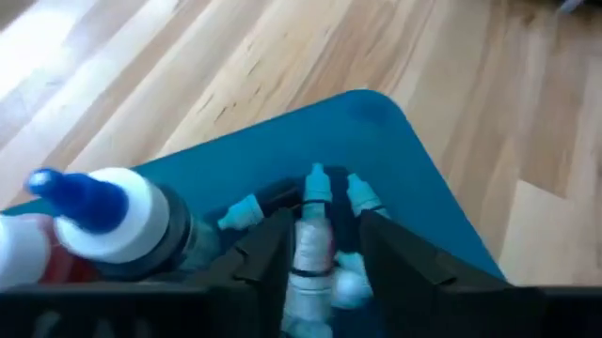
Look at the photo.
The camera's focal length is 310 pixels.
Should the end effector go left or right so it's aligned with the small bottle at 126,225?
left
